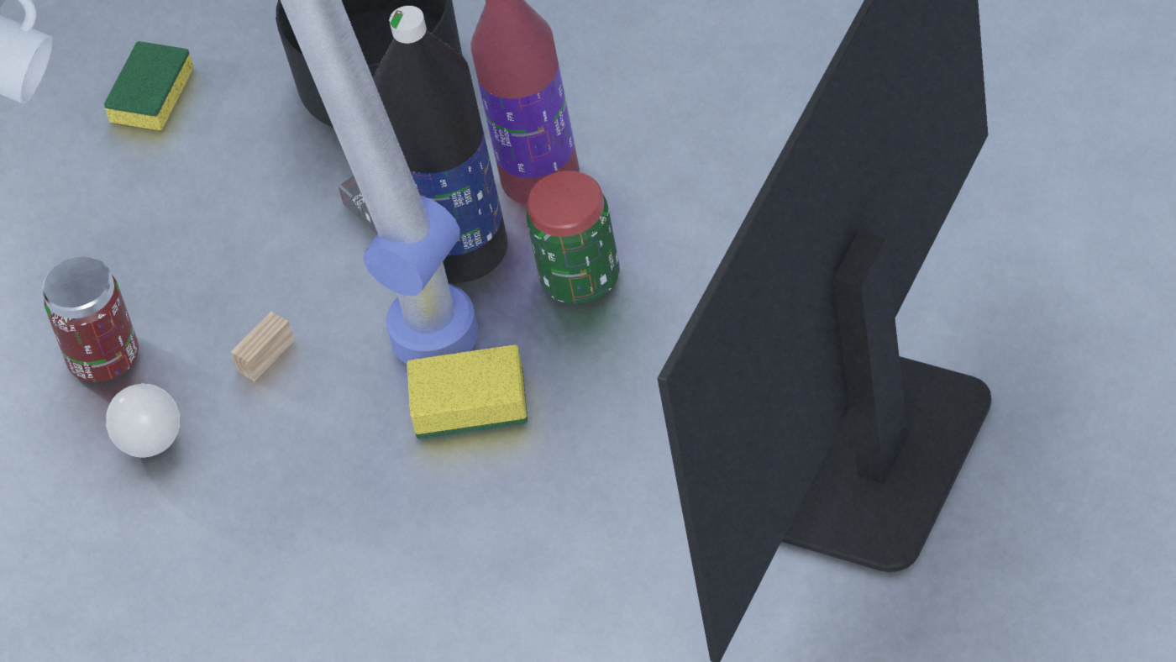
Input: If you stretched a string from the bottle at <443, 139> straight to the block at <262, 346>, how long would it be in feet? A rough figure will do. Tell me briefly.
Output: Around 1 ft, point to point.
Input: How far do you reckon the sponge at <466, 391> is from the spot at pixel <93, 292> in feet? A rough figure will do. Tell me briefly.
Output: The distance is about 1 ft.
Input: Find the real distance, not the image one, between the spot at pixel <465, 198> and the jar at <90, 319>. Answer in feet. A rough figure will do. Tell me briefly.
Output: Close to 1 ft.
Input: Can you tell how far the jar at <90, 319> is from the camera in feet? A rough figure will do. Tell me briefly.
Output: The jar at <90, 319> sits about 11 ft away.
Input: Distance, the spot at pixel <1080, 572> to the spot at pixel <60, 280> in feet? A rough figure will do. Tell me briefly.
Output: Close to 3 ft.
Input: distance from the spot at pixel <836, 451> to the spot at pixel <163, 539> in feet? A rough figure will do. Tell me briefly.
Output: They're about 2 ft apart.
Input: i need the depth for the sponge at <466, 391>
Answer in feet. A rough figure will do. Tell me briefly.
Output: The depth is 11 ft.
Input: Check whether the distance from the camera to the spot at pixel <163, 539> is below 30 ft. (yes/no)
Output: yes
